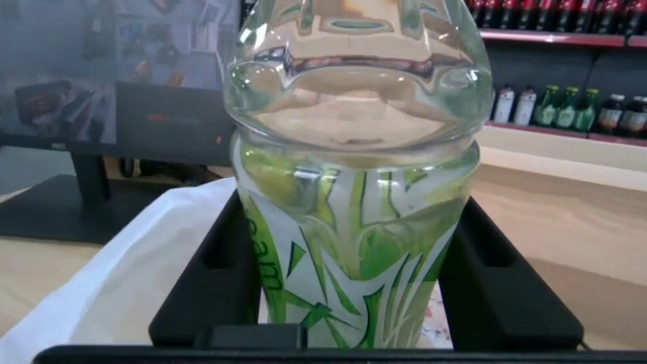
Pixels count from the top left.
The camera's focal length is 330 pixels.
Operator: Of the surface at (619, 122) and the surface at (140, 71), which is a longer way from the camera?
Options: the surface at (619, 122) | the surface at (140, 71)
Robot: the surface at (619, 122)
Operator: Distance from camera to the surface at (173, 54): does it exceed 30 cm?
Options: Yes | No
Robot: Yes
Operator: Checking: how far is the surface at (601, 110) from my camera right now?
Options: 280.6 cm | 83.5 cm | 153.1 cm | 514.3 cm
Robot: 153.1 cm
Operator: Distance from camera: which is greater, the surface at (440, 336) or the surface at (33, 271)?
Options: the surface at (440, 336) | the surface at (33, 271)
Robot: the surface at (33, 271)
Operator: Depth to the surface at (507, 69), please.
Options: 98.3 cm | 167.5 cm | 285.2 cm | 485.7 cm
Robot: 167.5 cm
